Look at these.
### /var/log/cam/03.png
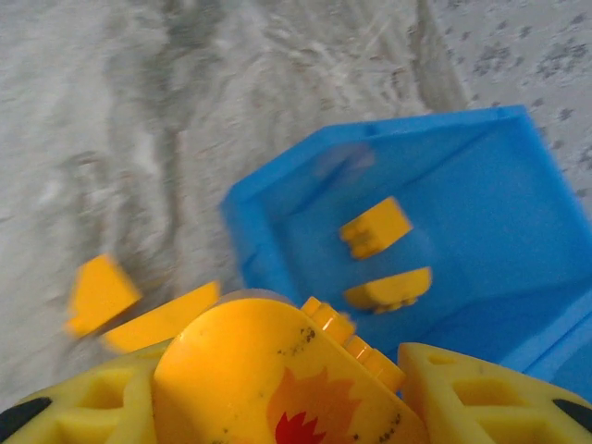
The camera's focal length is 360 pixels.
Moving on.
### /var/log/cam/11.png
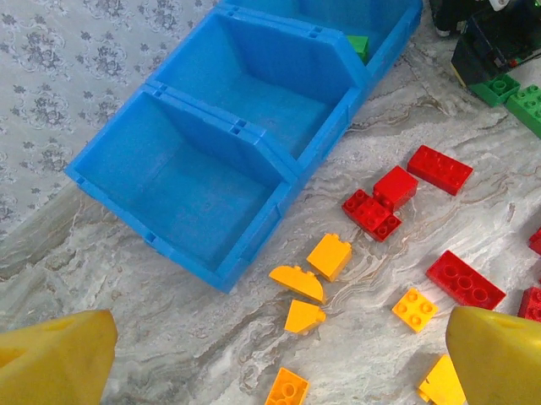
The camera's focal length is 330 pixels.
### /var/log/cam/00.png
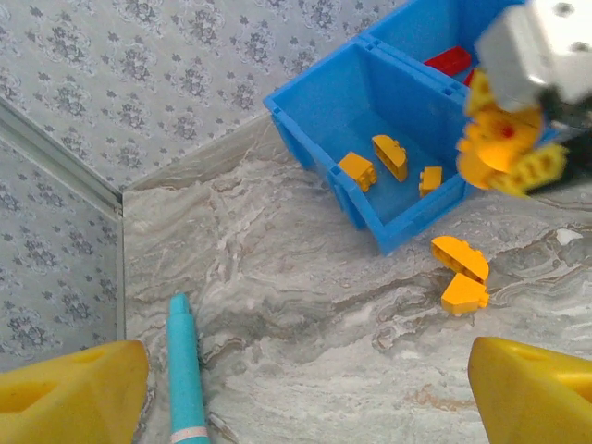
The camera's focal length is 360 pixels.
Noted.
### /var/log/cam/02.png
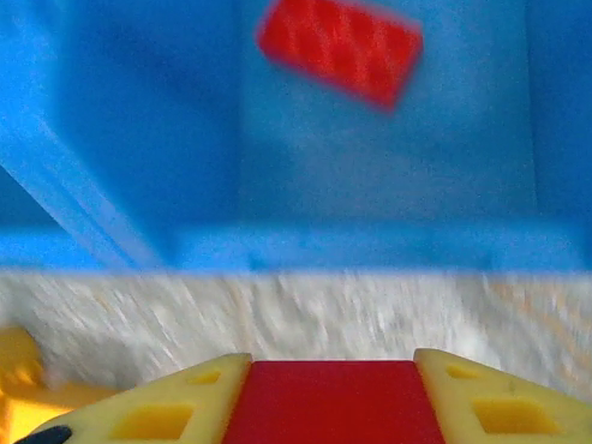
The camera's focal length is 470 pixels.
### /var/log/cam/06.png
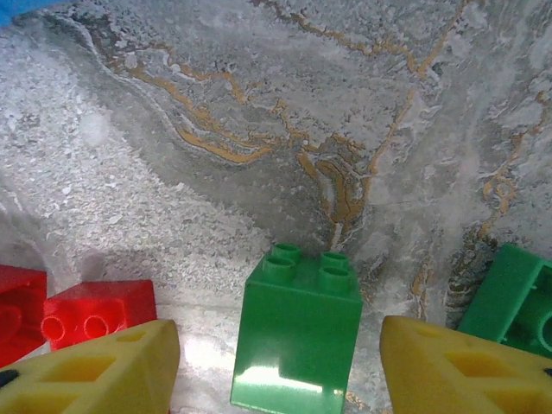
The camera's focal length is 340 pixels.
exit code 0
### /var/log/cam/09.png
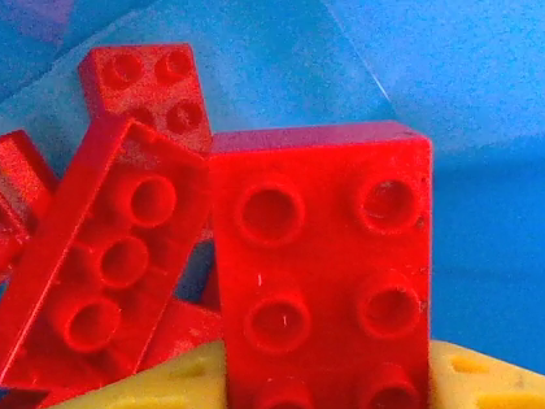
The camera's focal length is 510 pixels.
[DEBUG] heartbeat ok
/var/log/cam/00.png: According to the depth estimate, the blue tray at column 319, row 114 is 514 millimetres from the camera.
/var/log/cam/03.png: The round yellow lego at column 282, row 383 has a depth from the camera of 71 millimetres.
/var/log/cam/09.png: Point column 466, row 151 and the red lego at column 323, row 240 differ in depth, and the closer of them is the red lego at column 323, row 240.
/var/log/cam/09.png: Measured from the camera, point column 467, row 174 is 216 millimetres away.
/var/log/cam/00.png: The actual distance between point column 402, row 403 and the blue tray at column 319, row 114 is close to 374 millimetres.
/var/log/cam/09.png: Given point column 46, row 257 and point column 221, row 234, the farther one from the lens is point column 46, row 257.
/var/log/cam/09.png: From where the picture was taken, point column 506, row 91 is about 188 millimetres away.
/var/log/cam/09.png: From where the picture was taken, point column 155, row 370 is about 83 millimetres away.
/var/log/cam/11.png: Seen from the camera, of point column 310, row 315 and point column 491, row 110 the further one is point column 491, row 110.
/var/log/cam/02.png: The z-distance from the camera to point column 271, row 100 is 210 millimetres.
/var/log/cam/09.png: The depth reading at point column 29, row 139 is 148 millimetres.
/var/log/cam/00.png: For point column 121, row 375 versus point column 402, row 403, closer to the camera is point column 121, row 375.
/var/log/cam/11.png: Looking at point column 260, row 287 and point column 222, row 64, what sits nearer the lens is point column 260, row 287.
